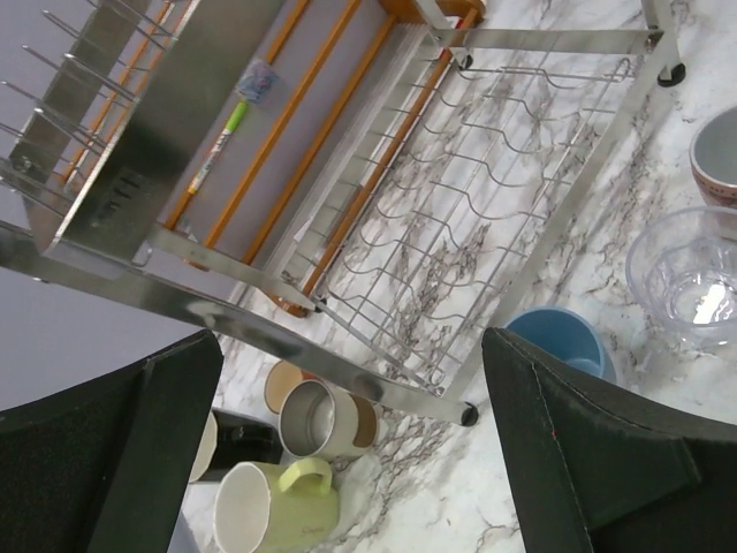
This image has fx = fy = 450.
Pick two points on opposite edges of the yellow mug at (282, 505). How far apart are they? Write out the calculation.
Actual span ~ 12.3 cm
Opposite edges: (215, 510), (338, 501)
Apparent span = sqrt((338 - 215)**2 + (510 - 501)**2) = 123 px
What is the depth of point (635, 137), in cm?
43.2
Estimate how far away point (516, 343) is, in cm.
12.3
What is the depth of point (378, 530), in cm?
45.0
